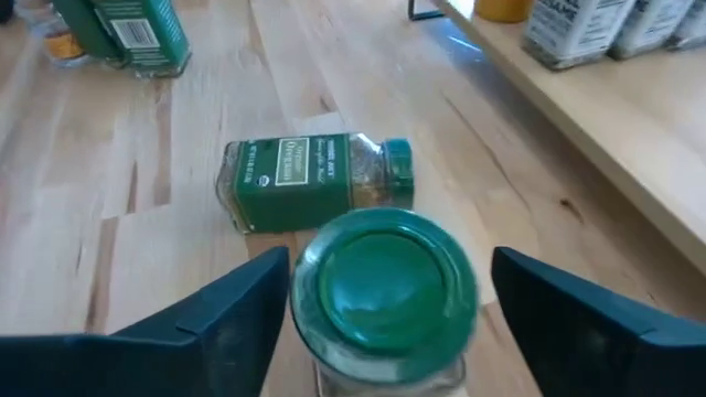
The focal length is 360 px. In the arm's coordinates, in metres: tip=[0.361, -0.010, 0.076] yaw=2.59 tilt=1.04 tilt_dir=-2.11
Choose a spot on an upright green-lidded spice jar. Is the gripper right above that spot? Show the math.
Upright green-lidded spice jar: pixel (384, 289)
Spot straight below the gripper: (394, 261)
Gap right in the image ≈ -0.003 m
Gap up in the image ≈ -0.017 m
Image right, in the arm's axes = (cos(yaw), sin(yaw)) = (cos(2.59), sin(2.59)) = (-0.852, 0.524)
Image up, in the arm's axes = (-sin(yaw), cos(yaw)) = (-0.524, -0.852)
Move = gap right × image right + gap up × image up = -0.003 × (-0.852, 0.524) + (-0.017) × (-0.524, -0.852) = (0.011, 0.013) m
New position = tip + move = (0.361, -0.010) + (0.011, 0.013) = (0.372, 0.003) m
Distance to move = √(0.011² + 0.013²) = 0.017 m
Lined up (within 0.02 m)? 0.017 < 0.02, so yes
